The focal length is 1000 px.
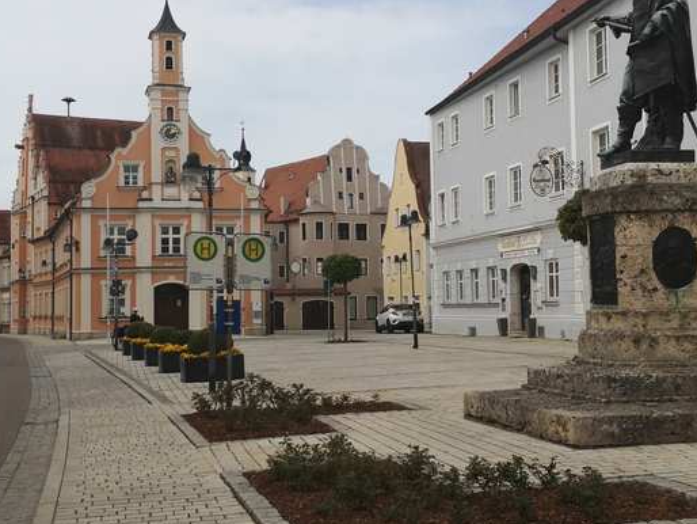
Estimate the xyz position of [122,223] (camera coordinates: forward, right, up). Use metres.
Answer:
(56.48, -12.83, 2.20)

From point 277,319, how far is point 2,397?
180ft

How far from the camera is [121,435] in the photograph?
11999 millimetres

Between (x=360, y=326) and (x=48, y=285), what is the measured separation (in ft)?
71.8

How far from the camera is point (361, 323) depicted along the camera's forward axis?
72164 mm

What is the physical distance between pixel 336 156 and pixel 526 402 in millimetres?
63469

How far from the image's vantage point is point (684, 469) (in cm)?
814

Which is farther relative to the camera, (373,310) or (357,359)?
(373,310)

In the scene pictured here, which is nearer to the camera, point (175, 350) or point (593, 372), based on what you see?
point (593, 372)

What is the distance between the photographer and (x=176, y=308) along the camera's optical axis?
2238 inches

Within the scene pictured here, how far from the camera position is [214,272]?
584 inches

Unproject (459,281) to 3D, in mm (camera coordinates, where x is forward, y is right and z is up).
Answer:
(44217, 4875, -863)

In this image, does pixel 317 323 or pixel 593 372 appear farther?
pixel 317 323

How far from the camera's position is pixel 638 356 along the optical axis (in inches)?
414

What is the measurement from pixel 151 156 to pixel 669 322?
4968 cm

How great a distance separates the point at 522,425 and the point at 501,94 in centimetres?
3011

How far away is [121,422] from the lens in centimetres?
1339

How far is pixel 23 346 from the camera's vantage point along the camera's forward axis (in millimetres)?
46968

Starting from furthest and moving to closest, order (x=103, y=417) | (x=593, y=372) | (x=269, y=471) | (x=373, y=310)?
(x=373, y=310)
(x=103, y=417)
(x=593, y=372)
(x=269, y=471)

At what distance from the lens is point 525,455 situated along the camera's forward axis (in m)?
9.04

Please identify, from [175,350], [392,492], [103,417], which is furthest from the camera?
[175,350]

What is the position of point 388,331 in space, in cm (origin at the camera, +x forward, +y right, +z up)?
(5225, 208, -364)

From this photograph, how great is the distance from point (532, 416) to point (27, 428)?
6.96m
